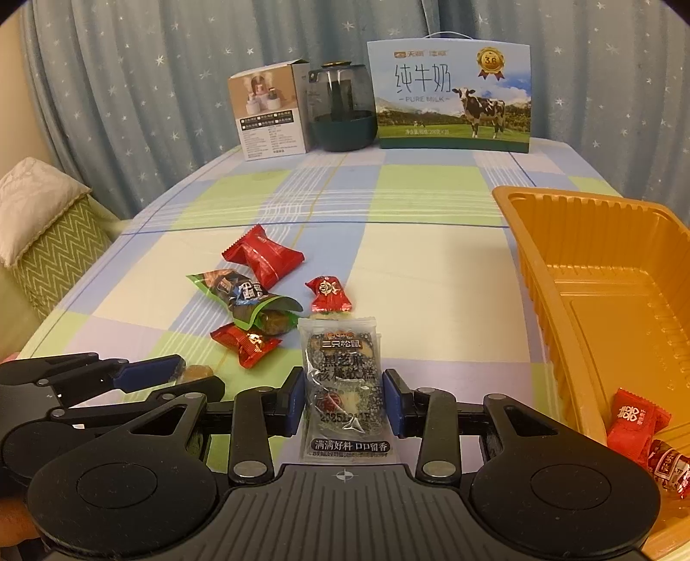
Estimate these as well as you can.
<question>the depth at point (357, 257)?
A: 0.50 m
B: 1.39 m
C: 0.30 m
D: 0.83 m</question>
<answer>C</answer>
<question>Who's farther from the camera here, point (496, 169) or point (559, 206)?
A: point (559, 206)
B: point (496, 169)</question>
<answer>B</answer>
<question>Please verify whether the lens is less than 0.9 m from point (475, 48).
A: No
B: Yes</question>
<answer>B</answer>
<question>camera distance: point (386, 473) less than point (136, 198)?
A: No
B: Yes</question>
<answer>B</answer>
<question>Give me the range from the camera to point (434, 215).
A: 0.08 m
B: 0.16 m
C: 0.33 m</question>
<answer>C</answer>
